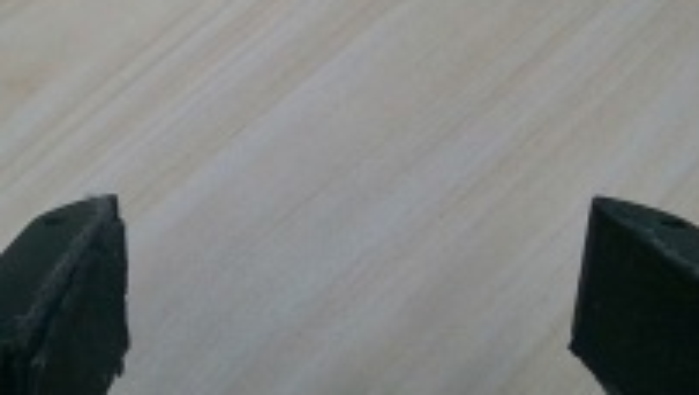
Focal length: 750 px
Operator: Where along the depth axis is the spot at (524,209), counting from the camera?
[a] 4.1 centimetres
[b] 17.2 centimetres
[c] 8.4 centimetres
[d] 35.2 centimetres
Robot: b
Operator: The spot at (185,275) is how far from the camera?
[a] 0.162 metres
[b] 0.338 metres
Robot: a
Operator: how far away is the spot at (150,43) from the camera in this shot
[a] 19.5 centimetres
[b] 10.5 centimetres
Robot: a
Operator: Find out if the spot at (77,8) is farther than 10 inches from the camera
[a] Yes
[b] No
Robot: b
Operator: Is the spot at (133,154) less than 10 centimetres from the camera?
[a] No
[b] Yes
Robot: a
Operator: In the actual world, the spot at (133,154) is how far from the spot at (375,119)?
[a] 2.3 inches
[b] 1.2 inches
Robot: a
